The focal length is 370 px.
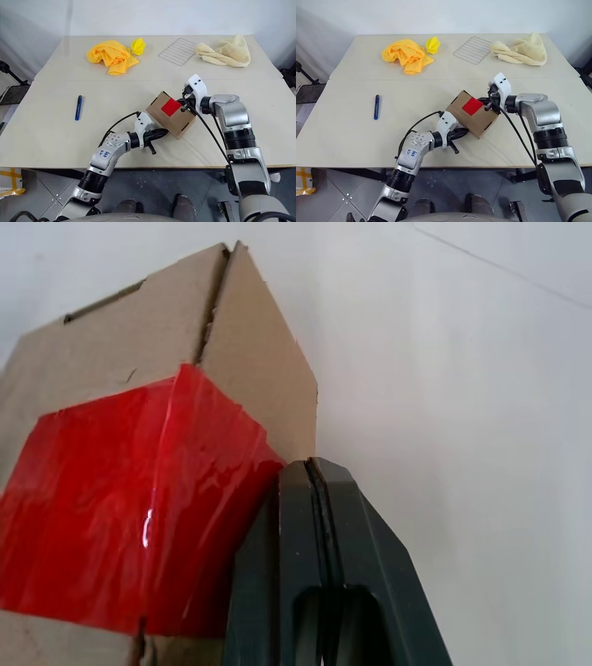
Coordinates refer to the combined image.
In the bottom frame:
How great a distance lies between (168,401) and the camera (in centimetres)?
7.2

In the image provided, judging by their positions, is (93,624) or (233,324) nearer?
(93,624)

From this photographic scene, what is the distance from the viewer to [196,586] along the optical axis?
0.218 ft

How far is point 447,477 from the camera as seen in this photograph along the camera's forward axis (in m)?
0.148

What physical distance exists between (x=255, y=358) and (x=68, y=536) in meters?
0.061

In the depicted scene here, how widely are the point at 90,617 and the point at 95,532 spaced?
0.015m

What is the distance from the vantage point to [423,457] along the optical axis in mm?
154

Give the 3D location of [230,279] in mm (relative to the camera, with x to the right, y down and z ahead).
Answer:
(-15, -41, 92)

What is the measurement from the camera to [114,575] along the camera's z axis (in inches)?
2.47

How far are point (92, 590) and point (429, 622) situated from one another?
0.057 metres

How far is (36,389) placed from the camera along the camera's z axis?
114mm

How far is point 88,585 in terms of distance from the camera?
2.57 inches

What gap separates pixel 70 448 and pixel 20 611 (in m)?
0.036

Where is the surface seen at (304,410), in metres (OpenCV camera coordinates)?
(0.005, -0.011, 0.126)

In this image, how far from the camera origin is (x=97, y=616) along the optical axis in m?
0.063

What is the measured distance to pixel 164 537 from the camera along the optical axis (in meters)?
0.063

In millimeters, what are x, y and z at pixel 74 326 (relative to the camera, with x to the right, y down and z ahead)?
(-73, -39, 123)

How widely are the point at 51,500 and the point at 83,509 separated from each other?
0.015 m
